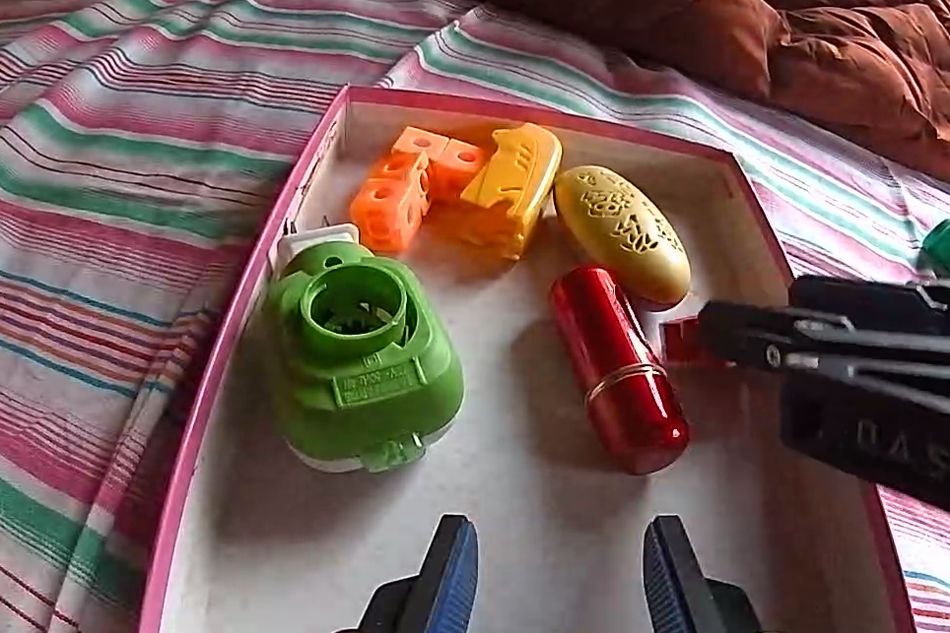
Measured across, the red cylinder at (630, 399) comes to 0.9 inches.
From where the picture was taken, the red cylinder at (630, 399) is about 6.8 inches away.
